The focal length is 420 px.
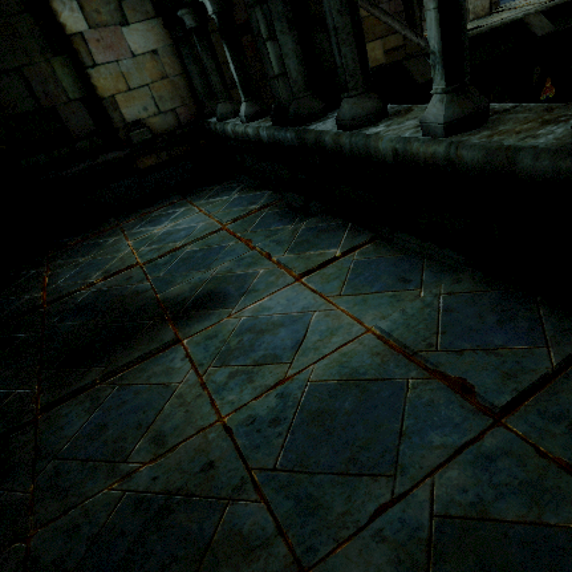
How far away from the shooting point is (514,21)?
8564 mm

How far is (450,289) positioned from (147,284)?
2.83 meters

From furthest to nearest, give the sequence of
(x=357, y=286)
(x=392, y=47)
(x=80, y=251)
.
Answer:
(x=392, y=47) → (x=80, y=251) → (x=357, y=286)

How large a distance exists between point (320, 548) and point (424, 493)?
0.44 metres

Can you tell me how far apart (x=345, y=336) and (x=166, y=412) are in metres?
1.12

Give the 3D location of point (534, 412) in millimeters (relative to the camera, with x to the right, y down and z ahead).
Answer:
(1052, 537, 1667)

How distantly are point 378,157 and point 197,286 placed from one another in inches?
74.8

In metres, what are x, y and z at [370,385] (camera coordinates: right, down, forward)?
(0.44, 0.52, 2.11)

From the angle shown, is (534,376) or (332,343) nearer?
(534,376)

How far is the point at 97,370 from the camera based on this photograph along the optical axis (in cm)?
303

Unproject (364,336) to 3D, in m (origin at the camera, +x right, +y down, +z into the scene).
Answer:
(0.47, 0.31, 2.47)

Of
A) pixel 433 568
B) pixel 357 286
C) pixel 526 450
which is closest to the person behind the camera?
pixel 433 568

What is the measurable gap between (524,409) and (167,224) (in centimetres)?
490

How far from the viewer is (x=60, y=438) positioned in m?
2.58

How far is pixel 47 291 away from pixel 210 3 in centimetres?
340

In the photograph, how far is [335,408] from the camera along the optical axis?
2065 mm

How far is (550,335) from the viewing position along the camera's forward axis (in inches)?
76.7

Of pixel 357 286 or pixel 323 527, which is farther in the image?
pixel 357 286

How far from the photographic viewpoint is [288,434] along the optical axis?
202cm

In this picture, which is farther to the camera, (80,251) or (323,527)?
(80,251)

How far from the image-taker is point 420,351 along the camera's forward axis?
2.16m

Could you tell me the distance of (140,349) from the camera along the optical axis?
3.10 m

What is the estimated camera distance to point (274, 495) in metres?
1.76
